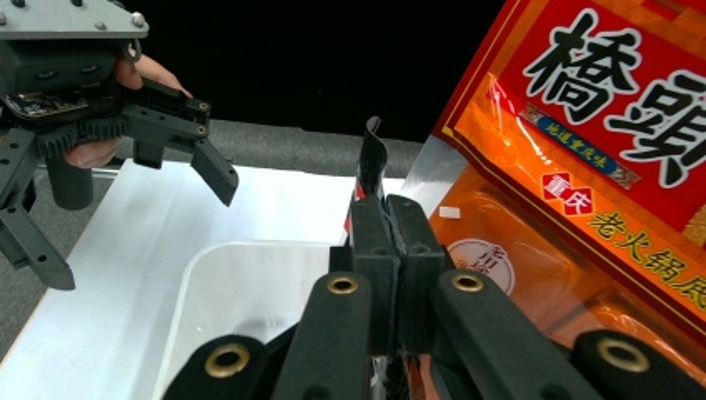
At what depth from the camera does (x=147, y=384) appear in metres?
0.24

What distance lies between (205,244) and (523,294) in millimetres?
259

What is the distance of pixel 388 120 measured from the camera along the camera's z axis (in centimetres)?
120.0

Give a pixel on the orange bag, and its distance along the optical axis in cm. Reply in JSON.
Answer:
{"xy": [600, 124], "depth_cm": 13.1}

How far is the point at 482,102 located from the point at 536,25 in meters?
0.03

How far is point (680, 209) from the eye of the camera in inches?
4.96

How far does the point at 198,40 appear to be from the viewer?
987 millimetres

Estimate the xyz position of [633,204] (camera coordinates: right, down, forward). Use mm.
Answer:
(104, 2, 133)

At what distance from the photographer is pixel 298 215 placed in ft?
1.16

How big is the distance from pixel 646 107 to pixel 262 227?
0.950 feet

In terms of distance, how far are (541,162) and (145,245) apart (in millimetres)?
307

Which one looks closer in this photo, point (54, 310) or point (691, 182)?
point (691, 182)

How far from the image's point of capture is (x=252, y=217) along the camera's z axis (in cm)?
34.4

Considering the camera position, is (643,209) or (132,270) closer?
(643,209)

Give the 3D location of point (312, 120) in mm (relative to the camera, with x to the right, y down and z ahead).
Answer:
(-132, -260, 1191)

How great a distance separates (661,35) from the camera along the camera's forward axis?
112mm

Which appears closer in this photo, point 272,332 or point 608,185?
point 608,185

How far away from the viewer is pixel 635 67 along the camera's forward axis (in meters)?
0.12
